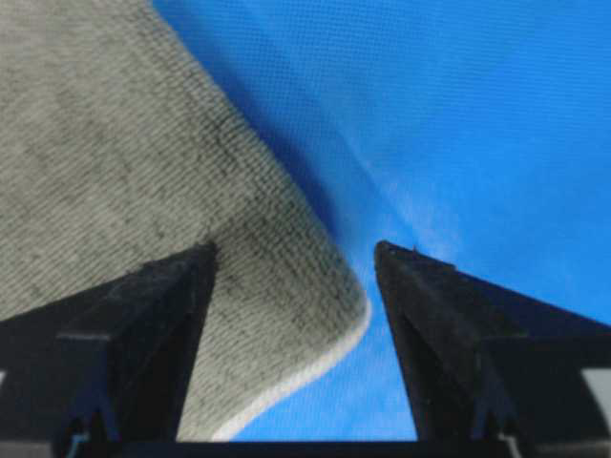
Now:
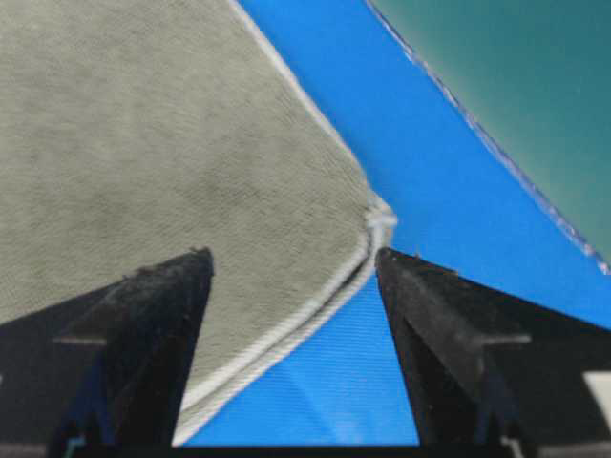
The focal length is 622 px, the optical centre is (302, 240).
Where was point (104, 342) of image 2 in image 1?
on the gripper
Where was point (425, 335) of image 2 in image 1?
on the gripper
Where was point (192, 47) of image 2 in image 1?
out of view
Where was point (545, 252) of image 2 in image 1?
out of view
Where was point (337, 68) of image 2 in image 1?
out of view
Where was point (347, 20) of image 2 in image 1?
out of view
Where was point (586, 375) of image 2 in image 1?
on the gripper
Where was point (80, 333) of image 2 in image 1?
on the gripper
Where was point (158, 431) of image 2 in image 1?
on the gripper
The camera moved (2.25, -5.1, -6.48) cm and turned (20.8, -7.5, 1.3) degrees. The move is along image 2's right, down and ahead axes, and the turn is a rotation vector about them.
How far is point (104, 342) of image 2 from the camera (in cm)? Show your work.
In image 1: it moves with the camera, so can't triangulate
Estimated depth: about 9.1 cm
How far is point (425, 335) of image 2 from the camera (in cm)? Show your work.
In image 1: it moves with the camera, so can't triangulate
Estimated depth: about 11.9 cm
